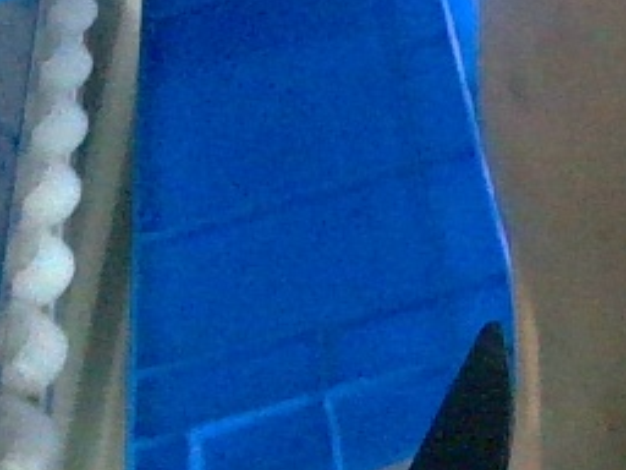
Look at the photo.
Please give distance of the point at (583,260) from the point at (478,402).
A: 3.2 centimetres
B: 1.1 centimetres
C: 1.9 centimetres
A: 3.2 centimetres

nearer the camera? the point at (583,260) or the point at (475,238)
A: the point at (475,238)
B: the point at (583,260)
B: the point at (583,260)

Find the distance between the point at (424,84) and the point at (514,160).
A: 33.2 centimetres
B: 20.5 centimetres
A: 33.2 centimetres

